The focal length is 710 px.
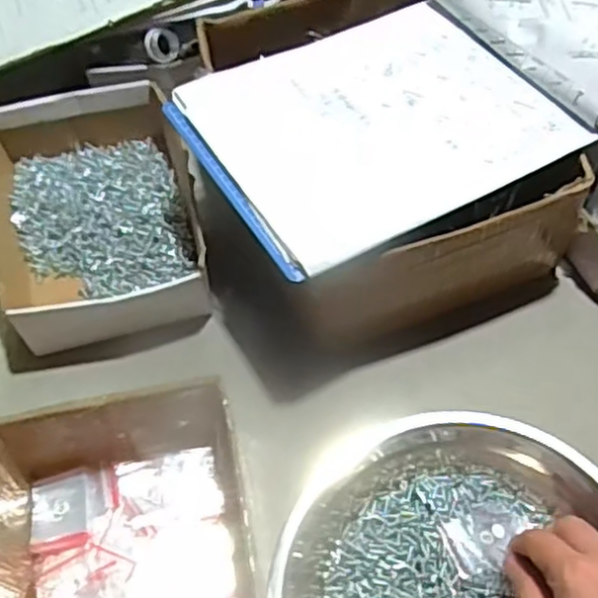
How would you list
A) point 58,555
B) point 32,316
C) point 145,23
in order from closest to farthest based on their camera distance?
point 58,555 → point 32,316 → point 145,23

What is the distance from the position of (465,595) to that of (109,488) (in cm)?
27.4

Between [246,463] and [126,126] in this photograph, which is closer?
[246,463]

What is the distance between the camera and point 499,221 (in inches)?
21.21

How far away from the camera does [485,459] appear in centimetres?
54.9

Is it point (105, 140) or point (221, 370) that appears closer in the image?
point (221, 370)

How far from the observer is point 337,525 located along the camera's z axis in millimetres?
497

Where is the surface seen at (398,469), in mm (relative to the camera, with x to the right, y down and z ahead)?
(75, 129, 521)

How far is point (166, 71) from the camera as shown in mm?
737

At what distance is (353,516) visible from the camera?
502 mm

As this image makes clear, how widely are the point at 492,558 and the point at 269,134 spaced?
36.8 cm

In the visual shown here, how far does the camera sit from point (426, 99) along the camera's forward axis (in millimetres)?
601

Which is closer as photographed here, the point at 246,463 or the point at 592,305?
the point at 246,463

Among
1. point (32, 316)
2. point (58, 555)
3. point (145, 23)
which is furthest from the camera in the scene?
point (145, 23)

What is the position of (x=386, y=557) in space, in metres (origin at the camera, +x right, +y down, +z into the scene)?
(0.063, 0.184, 0.490)

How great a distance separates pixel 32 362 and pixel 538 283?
1.496ft

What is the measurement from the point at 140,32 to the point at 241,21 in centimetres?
9.9

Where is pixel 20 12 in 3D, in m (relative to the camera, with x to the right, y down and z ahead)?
(-0.264, -0.272, 0.718)

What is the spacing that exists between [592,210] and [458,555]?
350 millimetres

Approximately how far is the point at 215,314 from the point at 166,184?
153mm

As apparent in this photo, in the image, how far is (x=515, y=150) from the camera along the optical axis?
55.9cm

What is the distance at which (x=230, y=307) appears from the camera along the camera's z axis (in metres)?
0.637

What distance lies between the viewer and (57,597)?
1.621ft
